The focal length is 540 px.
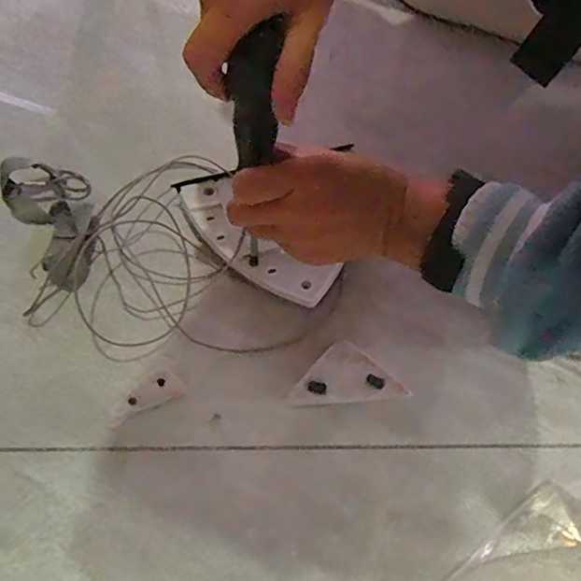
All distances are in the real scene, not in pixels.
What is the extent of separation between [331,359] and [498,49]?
411 millimetres

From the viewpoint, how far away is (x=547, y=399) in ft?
1.34

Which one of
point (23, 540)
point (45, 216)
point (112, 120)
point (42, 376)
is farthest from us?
point (112, 120)

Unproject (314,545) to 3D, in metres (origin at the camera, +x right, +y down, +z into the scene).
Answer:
(0.016, 0.171, 0.363)

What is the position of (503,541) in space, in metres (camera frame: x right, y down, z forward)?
(0.144, 0.169, 0.365)

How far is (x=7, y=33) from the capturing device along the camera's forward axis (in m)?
0.60

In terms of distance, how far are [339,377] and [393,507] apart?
97 mm

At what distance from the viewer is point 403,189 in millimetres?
327

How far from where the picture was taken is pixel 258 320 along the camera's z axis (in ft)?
1.42

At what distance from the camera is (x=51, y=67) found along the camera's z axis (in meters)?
0.58

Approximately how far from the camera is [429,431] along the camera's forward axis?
1.309ft

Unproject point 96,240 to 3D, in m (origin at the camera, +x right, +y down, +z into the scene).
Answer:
(-0.166, -0.043, 0.462)

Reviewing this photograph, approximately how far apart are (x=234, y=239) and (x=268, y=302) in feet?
0.19

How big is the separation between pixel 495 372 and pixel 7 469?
36.5cm

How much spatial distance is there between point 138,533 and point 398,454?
189mm

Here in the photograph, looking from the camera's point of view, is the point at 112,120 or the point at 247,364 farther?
the point at 112,120

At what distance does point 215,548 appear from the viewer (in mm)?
362

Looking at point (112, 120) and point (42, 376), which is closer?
point (42, 376)

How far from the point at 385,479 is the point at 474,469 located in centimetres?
6.4

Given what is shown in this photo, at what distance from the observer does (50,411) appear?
0.40 m

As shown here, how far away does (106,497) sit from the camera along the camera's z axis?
1.228 ft

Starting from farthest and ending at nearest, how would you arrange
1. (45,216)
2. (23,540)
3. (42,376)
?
(45,216) → (42,376) → (23,540)

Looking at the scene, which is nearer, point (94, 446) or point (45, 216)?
point (94, 446)
